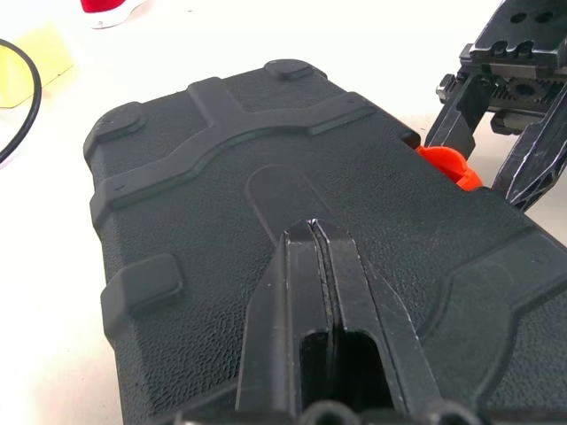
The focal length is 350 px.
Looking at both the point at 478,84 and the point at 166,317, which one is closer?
the point at 166,317

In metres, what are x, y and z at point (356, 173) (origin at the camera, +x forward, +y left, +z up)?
(0.139, -0.030, 0.016)

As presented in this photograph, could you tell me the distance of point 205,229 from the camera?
129 mm

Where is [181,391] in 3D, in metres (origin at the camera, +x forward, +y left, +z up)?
(0.094, 0.027, -0.048)

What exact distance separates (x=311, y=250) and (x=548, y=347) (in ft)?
0.235

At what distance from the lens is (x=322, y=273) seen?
0.067 meters

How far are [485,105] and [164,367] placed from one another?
0.173 metres

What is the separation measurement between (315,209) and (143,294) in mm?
65

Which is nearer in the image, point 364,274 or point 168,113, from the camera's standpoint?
point 364,274

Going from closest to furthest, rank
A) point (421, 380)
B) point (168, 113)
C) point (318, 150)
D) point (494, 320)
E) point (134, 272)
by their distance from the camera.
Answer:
point (421, 380) → point (494, 320) → point (134, 272) → point (318, 150) → point (168, 113)

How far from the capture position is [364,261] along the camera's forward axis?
0.235 ft

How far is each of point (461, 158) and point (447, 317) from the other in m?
0.068

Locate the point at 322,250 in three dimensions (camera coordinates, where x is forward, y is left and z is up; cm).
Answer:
(7.4, -0.9, -0.8)

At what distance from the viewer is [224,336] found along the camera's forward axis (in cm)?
10.2

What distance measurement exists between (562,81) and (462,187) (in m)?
0.064

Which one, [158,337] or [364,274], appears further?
[158,337]

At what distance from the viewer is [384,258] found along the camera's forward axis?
11.1cm

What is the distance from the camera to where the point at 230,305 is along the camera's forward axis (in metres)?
0.108

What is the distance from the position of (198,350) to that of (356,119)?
4.70 inches

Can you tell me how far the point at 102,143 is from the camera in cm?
17.4

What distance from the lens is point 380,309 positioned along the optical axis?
62 mm

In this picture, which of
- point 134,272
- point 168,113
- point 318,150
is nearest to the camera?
point 134,272

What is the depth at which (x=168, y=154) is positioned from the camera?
16.1cm
